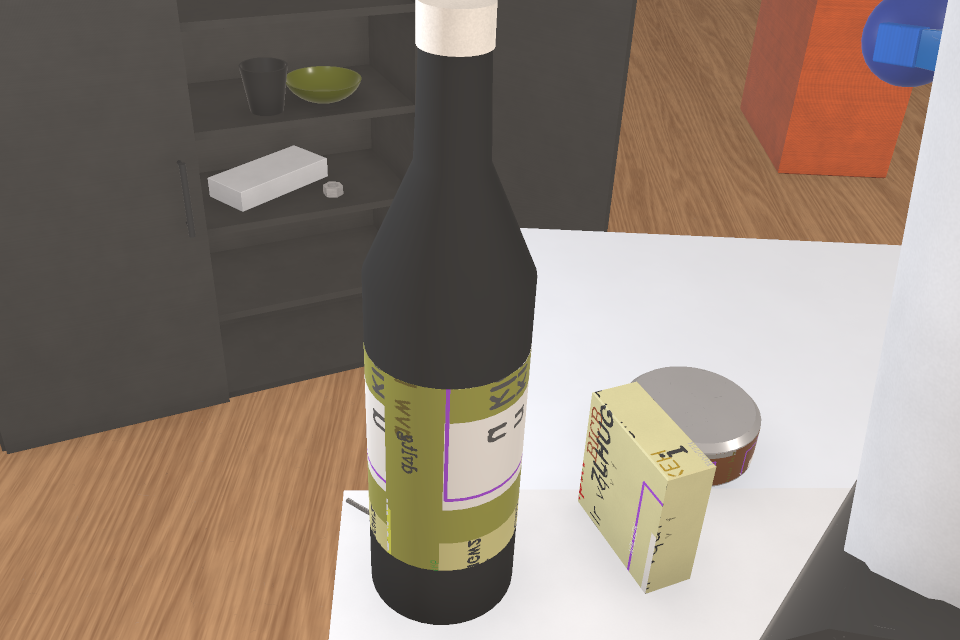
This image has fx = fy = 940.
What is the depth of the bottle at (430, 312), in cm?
39.8
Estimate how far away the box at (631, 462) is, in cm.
49.1
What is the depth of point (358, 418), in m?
1.760
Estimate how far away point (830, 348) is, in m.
0.704
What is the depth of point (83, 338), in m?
1.586
